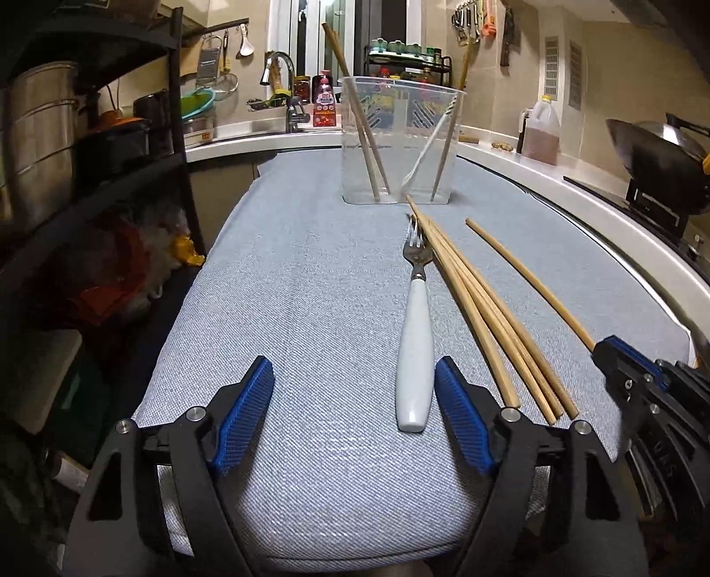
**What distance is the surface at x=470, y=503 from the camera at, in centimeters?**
7.1

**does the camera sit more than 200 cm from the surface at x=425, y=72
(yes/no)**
no

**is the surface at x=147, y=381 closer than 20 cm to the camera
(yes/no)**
no

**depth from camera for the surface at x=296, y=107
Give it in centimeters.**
94.4

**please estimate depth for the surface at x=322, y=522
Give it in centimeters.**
6.6

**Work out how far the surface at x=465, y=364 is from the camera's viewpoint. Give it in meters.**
0.129

